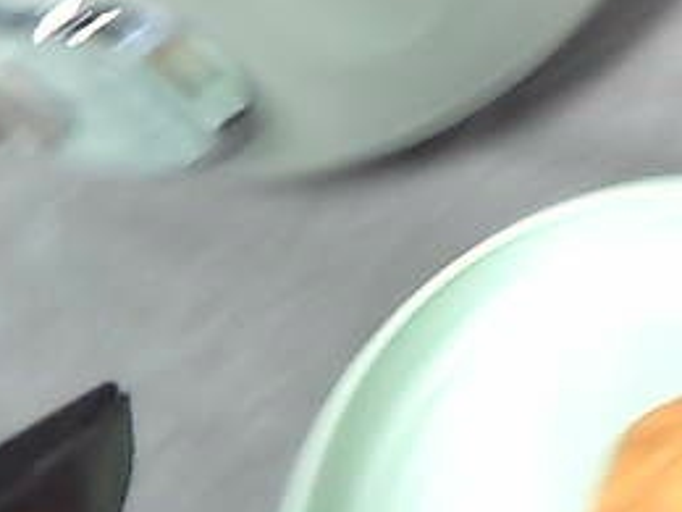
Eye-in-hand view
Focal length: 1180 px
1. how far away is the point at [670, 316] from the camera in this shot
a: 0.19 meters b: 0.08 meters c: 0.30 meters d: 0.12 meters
c
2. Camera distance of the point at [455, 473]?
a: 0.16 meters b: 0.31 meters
b
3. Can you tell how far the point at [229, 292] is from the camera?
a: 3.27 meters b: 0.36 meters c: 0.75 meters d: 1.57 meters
b
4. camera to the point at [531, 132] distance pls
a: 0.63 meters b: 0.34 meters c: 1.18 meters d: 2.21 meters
b
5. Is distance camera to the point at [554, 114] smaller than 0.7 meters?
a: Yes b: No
a
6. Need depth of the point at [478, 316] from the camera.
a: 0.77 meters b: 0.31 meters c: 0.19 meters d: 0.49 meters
b
